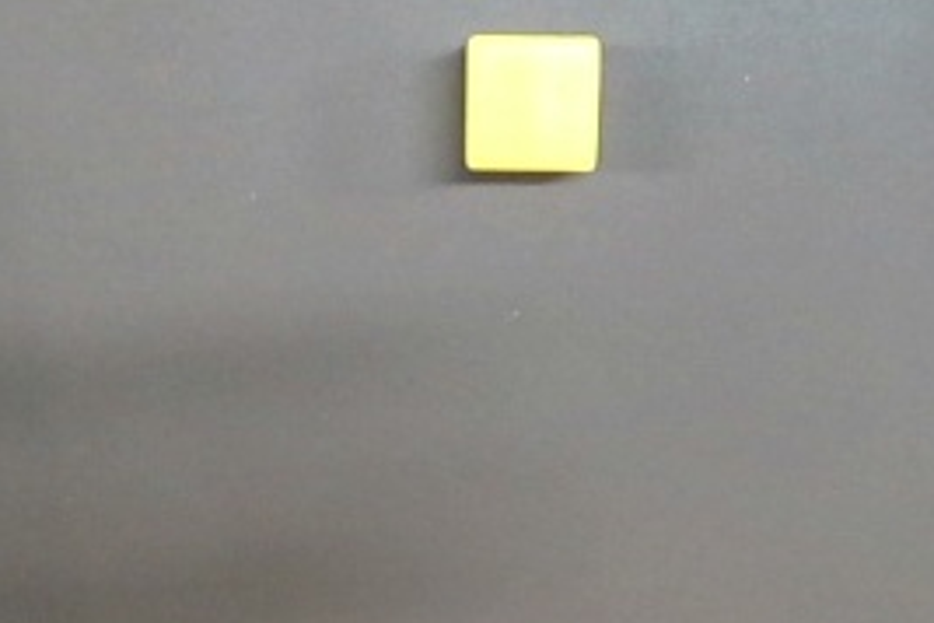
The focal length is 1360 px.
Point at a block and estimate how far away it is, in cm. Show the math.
Location: (536, 106)
Opposite edges: (533, 33), (533, 176)
Apparent size = 176 - 33 = 143 px
Physical size ≈ 5.4 cm
Distance = focal length × physical size / apparent size = 1360 × 5.4 / 143 = 51.4 cm
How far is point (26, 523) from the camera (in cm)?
60.3
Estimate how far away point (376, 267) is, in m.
0.574
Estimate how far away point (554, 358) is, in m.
0.583
